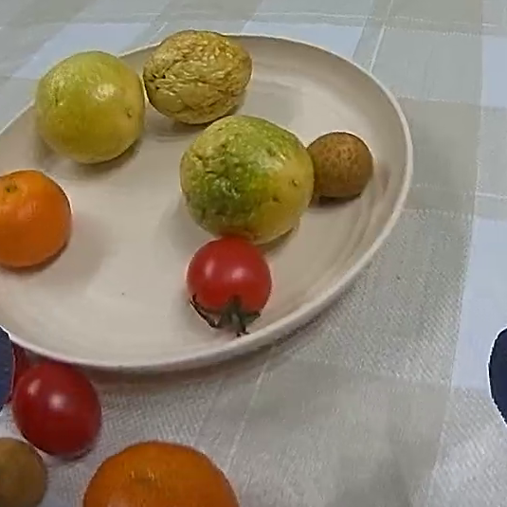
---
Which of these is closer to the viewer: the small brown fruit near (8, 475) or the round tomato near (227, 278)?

The small brown fruit.

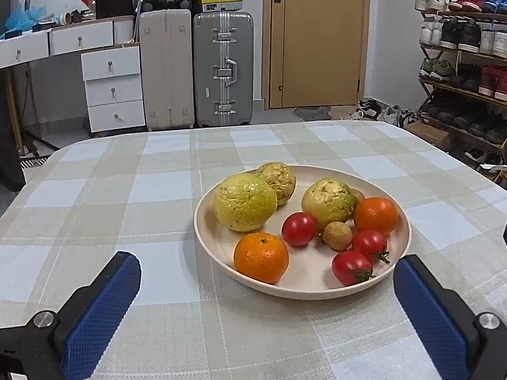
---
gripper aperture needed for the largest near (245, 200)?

6.9cm.

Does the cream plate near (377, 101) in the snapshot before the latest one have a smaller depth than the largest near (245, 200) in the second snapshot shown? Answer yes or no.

Yes.

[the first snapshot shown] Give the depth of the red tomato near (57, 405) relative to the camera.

17.3cm.

